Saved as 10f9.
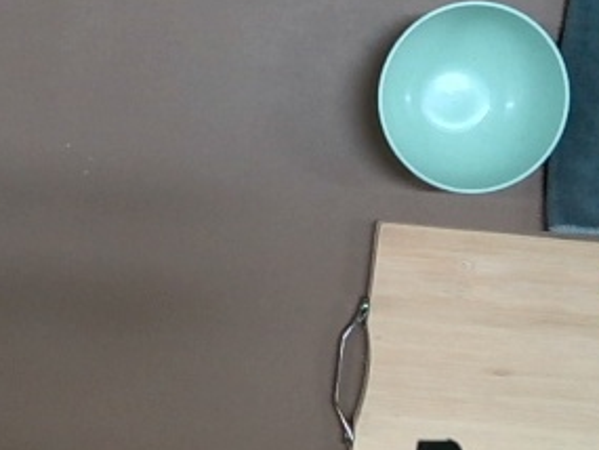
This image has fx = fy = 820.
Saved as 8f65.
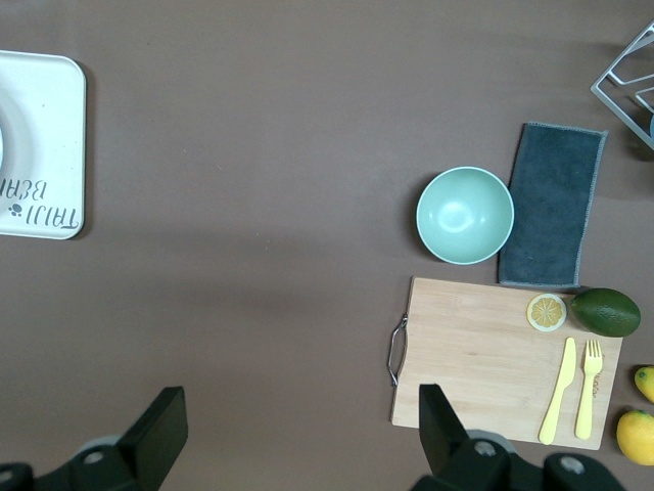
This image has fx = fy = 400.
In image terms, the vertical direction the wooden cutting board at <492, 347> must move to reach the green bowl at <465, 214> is up.
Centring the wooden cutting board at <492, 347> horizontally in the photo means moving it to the left.
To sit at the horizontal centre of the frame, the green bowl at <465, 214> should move left.
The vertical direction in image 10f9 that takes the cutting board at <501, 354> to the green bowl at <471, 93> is up.
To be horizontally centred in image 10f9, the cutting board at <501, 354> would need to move left.
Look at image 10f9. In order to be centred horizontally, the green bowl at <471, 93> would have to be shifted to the left.
